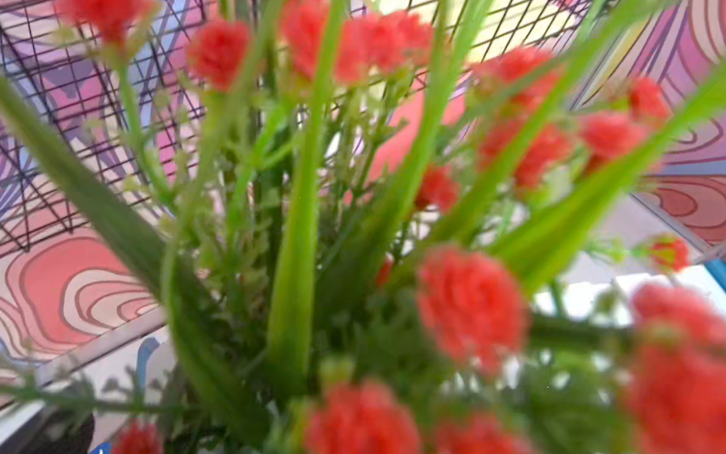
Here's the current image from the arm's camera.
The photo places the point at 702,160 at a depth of 0.651 meters.
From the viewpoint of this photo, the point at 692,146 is 0.652 meters away.
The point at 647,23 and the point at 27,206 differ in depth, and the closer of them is the point at 27,206.
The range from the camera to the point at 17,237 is 0.301 meters.
